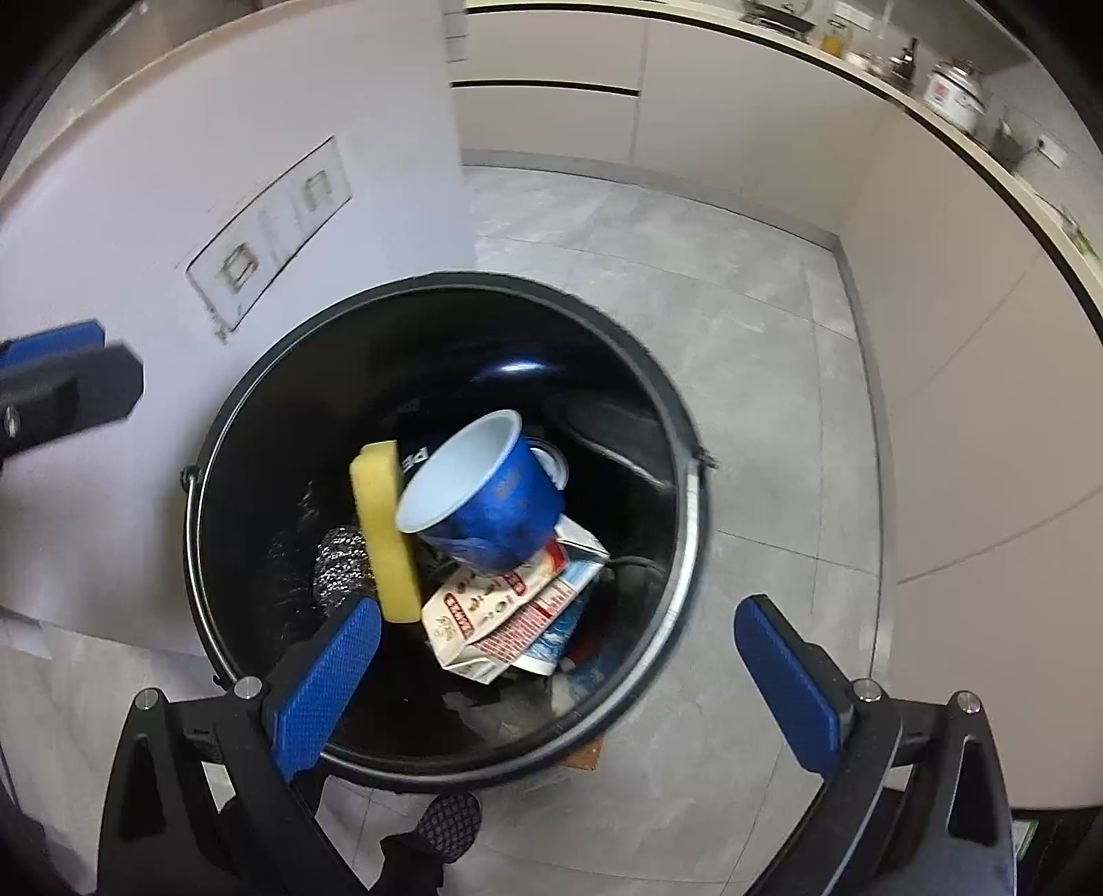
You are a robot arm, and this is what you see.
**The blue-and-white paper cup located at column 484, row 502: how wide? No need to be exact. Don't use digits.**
Seven centimetres.

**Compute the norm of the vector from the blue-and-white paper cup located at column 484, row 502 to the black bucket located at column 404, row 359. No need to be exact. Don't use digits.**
Twelve centimetres.

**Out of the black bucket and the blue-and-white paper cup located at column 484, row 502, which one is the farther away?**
The black bucket.

